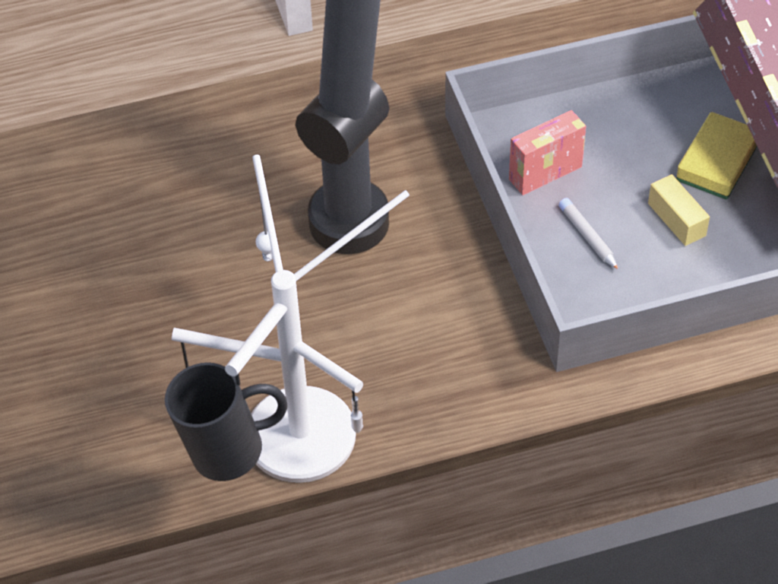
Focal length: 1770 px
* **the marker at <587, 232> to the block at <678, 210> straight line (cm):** 11
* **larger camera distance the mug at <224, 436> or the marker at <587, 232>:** marker
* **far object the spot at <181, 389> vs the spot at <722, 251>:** spot at <722, 251>
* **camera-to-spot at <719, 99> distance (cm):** 216
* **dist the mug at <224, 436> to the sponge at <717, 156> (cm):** 75
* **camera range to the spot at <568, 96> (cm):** 217
